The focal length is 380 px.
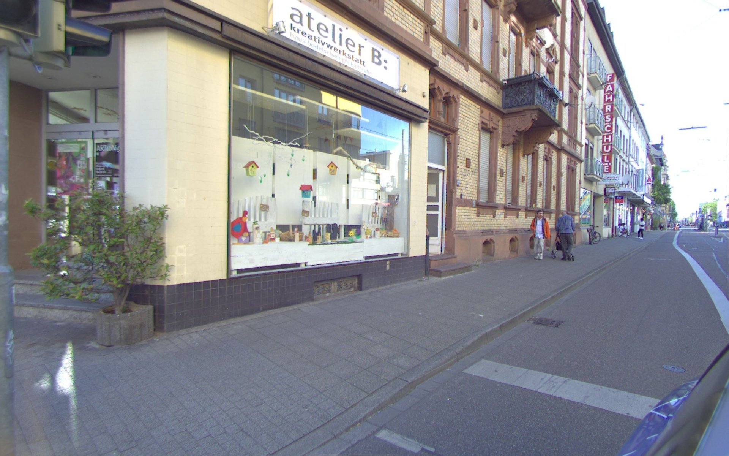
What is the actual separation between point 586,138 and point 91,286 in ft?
81.9

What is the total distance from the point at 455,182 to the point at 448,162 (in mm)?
516

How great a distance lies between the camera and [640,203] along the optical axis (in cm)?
4849

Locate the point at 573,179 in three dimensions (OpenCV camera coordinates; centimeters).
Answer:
(1087, -215, 1918)

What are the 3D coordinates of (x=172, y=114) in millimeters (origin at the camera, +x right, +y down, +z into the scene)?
(-2056, -1153, 4134)

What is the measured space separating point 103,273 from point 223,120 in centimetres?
208

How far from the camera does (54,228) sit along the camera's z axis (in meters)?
3.44

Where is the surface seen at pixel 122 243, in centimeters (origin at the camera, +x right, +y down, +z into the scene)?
(-259, 21, 411)

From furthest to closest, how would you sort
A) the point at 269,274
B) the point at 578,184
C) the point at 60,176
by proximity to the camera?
the point at 578,184 → the point at 60,176 → the point at 269,274

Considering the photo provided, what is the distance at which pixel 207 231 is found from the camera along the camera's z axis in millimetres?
4484

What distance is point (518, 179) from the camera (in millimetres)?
13404

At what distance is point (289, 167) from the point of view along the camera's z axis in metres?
6.27

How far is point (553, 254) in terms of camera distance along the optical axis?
1417 cm

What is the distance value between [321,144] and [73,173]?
18.2 feet

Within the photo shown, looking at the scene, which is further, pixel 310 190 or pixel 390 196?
pixel 390 196

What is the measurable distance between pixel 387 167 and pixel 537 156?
967 centimetres

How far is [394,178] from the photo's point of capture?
7943 millimetres

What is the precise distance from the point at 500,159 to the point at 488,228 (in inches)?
90.2

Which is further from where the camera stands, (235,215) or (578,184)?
(578,184)

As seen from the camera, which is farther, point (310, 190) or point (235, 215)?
point (310, 190)

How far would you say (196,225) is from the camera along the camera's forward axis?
4.38 metres

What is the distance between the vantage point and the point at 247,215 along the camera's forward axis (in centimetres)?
546

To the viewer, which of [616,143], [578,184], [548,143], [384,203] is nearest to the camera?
[384,203]
